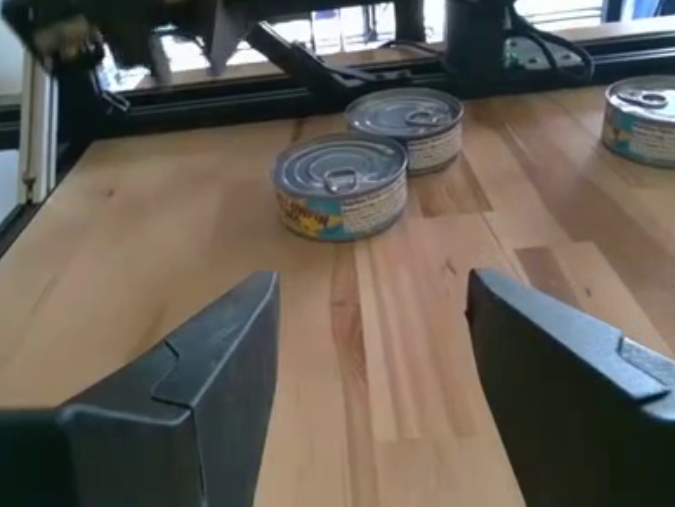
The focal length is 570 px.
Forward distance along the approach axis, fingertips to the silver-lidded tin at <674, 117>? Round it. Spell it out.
twenty-six centimetres
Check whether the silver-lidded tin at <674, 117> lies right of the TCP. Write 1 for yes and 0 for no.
1
